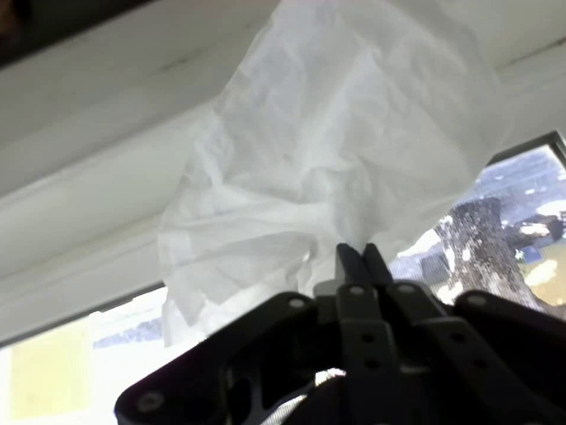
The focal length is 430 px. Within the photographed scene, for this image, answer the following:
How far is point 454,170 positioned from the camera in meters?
0.164

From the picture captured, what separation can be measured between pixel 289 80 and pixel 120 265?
0.774 ft

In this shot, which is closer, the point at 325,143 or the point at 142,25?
the point at 325,143

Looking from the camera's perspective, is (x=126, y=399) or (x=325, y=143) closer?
(x=126, y=399)

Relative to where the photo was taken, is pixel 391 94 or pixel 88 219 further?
pixel 88 219

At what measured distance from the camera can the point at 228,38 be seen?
0.298 m

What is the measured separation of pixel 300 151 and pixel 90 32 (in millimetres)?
183

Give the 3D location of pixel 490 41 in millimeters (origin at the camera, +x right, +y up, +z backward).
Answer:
(131, 108, -275)

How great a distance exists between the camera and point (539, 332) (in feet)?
0.346

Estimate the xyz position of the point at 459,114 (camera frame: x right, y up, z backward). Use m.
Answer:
(0.066, 0.036, -0.162)

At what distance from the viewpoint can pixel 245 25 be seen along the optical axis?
294mm

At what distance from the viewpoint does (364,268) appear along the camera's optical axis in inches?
5.68

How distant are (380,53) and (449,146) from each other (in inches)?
1.69

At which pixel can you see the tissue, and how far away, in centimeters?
(308, 177), 16.4 centimeters

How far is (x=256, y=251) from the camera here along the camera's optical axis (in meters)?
0.168

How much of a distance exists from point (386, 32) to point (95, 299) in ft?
0.952

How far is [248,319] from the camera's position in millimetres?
112

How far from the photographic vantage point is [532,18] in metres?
0.264
